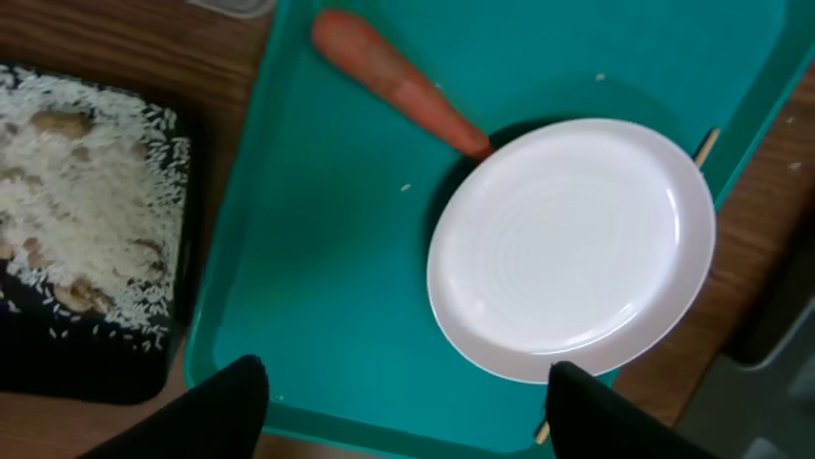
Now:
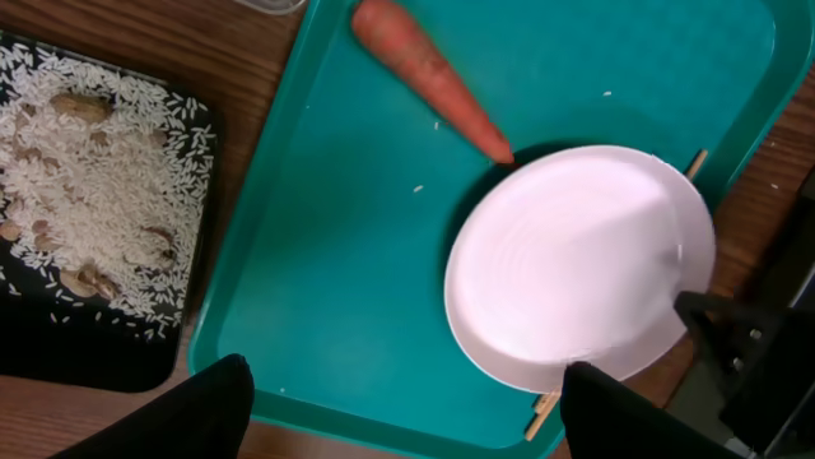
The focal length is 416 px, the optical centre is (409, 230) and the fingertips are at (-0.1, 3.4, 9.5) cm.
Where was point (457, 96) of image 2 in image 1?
[425, 99]
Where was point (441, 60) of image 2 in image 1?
[405, 66]
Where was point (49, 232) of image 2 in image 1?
[39, 249]
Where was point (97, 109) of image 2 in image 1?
[76, 124]
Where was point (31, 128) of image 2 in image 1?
[13, 147]
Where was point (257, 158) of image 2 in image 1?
[236, 170]
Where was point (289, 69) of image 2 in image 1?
[260, 84]
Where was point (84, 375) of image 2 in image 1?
[81, 389]
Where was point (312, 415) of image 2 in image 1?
[313, 422]
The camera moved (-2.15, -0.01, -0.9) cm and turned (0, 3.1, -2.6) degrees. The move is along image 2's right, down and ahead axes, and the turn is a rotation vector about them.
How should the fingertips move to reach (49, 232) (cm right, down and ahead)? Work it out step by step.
Same point in image 1: (39, 249)
Lens distortion: small
With the camera's turn undone = (39, 249) rotated by (0, -3.1, 2.6) degrees = (-4, 232)
Disparity in x = -4 − 49 = -53 px
Pixels from centre = -4 − 409 = -413 px
Depth = (focal length × move right − pixels from centre × move ahead) / disparity = (416 × (-2.15) − (-413) × (-0.9)) / (-53) = (-894.4 − 371.7) / (-53) = -1266.1 / (-53) = 23.9 cm
Right of the camera ≈ -21.0 cm
Down from the camera ≈ 0.1 cm
From the fingertips = (right, down, depth) − fingertips = (-21.0, 0.1, 23.9) − (-0.1, 3.4, 9.5) = (-20.9, -3.3, 14.4) cm
Is that point where the fingertips would close? no
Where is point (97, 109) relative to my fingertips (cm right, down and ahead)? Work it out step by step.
Same point in image 1: (76, 124)
Lens distortion: small
With the camera's turn undone = (76, 124) rotated by (0, -3.1, 2.6) degrees = (43, 103)
Disparity in x = 43 − 97 = -54 px
Pixels from centre = 43 − 409 = -366 px
Depth = (focal length × move right − pixels from centre × move ahead) / disparity = (416 × (-2.15) − (-366) × (-0.9)) / (-54) = (-894.4 − 329.4) / (-54) = -1223.8 / (-54) = 22.7 cm
Right of the camera ≈ -17.3 cm
Down from the camera ≈ -6.7 cm
From the fingertips = (right, down, depth) − fingertips = (-17.3, -6.7, 22.7) − (-0.1, 3.4, 9.5) = (-17.2, -10.1, 13.2) cm
Is that point where the fingertips would close? no
